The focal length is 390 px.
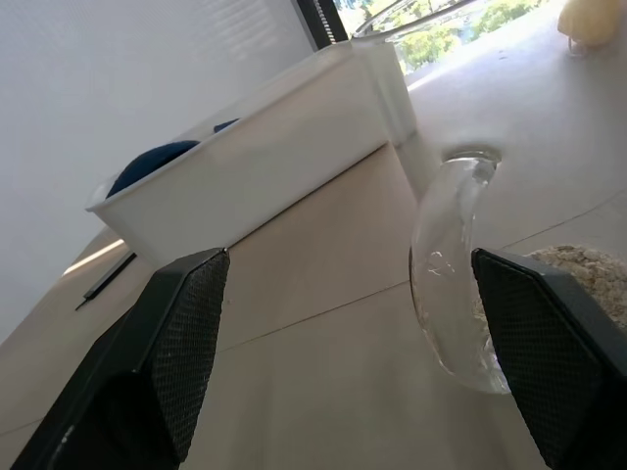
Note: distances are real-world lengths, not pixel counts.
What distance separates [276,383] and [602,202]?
0.514 feet

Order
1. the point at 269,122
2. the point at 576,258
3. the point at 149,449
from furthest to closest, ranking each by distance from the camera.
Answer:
the point at 269,122
the point at 576,258
the point at 149,449

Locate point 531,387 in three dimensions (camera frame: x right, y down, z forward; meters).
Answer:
(0.042, 0.029, 0.075)

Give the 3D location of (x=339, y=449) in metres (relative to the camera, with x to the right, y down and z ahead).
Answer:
(0.008, 0.067, 0.123)

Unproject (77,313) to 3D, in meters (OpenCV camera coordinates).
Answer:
(-0.215, 0.071, 0.357)

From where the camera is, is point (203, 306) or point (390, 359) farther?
point (390, 359)

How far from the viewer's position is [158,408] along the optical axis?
0.200ft

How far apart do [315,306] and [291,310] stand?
0.015m

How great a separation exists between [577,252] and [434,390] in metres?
0.069

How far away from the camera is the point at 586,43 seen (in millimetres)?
312

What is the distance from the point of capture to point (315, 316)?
19.1 centimetres

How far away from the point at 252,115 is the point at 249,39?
0.615 metres

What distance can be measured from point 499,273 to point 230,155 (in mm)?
232

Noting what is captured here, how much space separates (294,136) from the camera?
0.296 metres

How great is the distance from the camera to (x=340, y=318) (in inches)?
7.09

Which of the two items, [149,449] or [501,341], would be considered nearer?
[149,449]

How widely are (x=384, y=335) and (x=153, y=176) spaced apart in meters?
0.204

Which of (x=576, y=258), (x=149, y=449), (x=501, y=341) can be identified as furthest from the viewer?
(x=576, y=258)

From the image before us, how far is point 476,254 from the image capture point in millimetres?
102

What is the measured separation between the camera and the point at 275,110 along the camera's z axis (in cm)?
28.3

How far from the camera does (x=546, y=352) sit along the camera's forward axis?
0.231 feet

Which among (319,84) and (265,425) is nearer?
(265,425)

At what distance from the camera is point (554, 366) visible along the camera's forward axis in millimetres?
68
